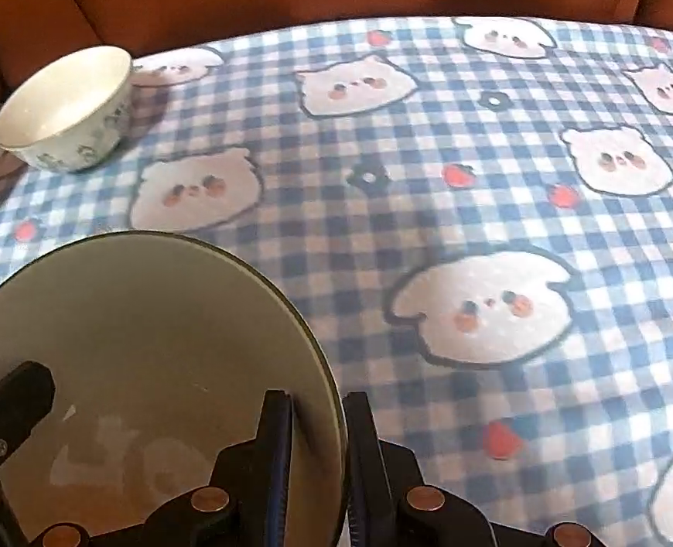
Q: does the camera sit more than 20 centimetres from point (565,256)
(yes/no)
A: Yes
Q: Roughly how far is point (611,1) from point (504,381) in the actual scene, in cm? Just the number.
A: 45.6
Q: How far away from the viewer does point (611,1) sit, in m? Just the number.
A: 0.408
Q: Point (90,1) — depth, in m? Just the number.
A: 0.368
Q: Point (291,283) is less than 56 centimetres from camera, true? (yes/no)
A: Yes
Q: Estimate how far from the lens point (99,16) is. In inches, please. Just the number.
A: 15.2
